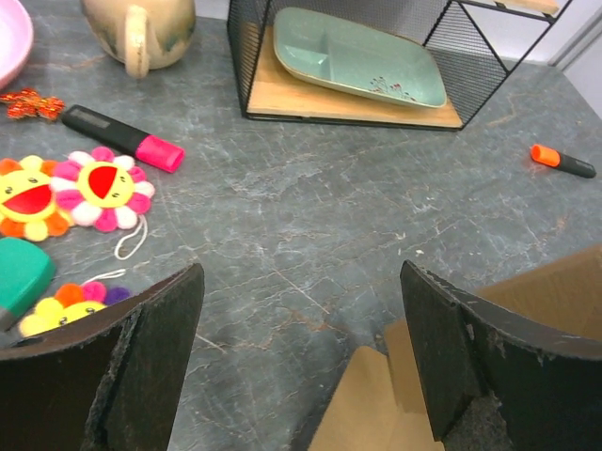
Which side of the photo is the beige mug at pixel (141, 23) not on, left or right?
right

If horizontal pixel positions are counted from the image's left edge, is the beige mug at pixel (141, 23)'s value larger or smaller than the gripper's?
smaller

